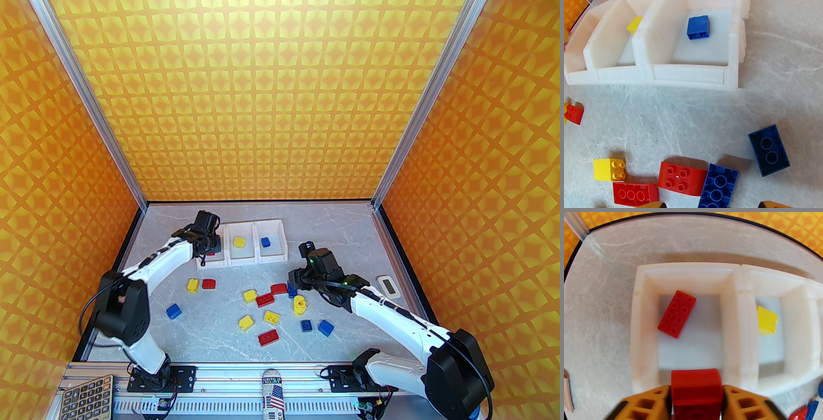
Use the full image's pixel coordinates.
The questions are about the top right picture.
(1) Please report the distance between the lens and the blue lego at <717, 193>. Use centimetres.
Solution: About 17.1 centimetres
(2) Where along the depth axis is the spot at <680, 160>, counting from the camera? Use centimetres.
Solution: About 21.5 centimetres
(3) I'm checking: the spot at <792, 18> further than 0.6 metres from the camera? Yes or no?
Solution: No
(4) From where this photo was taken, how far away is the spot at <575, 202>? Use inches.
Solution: About 9.9 inches
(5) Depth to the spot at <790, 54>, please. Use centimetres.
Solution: About 21.6 centimetres
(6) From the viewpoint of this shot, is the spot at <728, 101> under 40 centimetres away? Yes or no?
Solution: Yes
